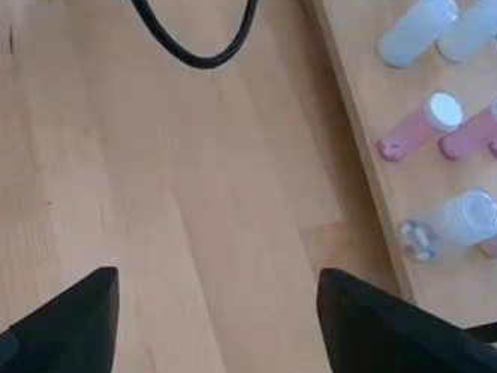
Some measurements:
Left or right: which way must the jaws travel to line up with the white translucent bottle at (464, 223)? right
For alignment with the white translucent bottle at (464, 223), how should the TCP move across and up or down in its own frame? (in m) right 0.17 meters, down 0.07 meters
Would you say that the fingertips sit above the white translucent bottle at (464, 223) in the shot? no
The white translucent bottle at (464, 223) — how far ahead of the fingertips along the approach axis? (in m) 0.19 meters
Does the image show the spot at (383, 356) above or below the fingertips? below
